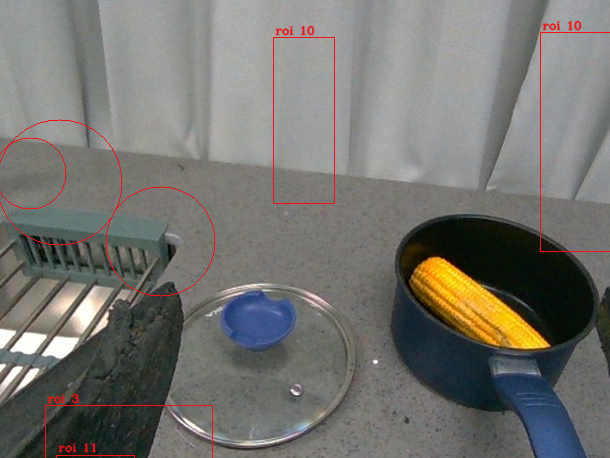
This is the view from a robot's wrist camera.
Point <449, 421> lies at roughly 39.7 cm from the camera.
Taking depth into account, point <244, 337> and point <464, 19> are 43.0 cm apart.
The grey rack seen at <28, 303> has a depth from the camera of 61.0 cm.
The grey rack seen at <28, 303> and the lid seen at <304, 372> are 37.1 cm apart.
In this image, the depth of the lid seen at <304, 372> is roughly 43.4 cm.
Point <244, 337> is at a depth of 40.3 cm.
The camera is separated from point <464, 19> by 55.6 cm.
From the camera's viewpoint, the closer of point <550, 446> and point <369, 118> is point <550, 446>.
